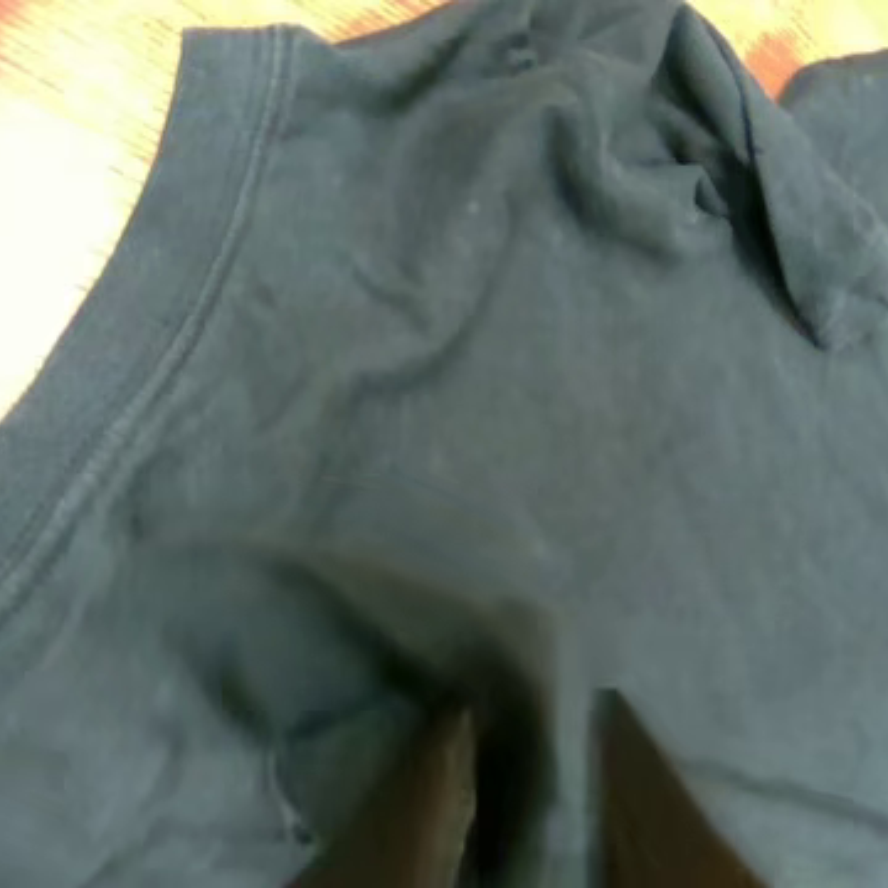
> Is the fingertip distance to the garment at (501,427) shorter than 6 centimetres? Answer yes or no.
No
